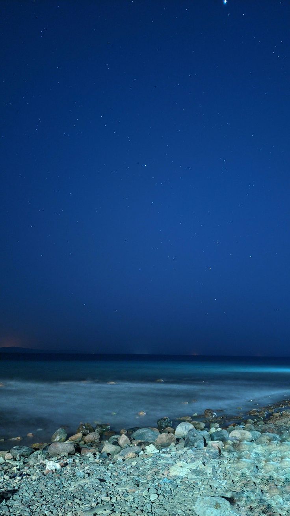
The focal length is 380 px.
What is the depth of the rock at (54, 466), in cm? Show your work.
Opposite edges: (45, 464), (61, 466)
True size ≈ 23.7 cm
Size in the image = √((61 − 45)² + (466 − 464)²) = 16 px
Depth = focal length × true size / size in the image = 380 × 23.7 / 16 = 562.9 cm
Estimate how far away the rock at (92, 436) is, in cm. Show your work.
Opposite edges: (83, 439), (99, 436)
True size ≈ 35.5 cm
Size in the image = √((99 − 83)² + (439 − 436)²) = 16 px
Depth = focal length × true size / size in the image = 380 × 35.5 / 16 = 843.1 cm
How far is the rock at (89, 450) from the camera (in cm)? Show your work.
Opposite edges: (80, 451), (98, 451)
True size ≈ 31.1 cm
Size in the image = 98 − 80 = 18 px
Depth = focal length × true size / size in the image = 380 × 31.1 / 18 = 656.6 cm
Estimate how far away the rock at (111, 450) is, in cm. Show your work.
Opposite edges: (102, 447), (119, 452)
True size ≈ 30.9 cm
Size in the image = √((119 − 102)² + (452 − 447)²) = 18 px
Depth = focal length × true size / size in the image = 380 × 30.9 / 18 = 652.3 cm
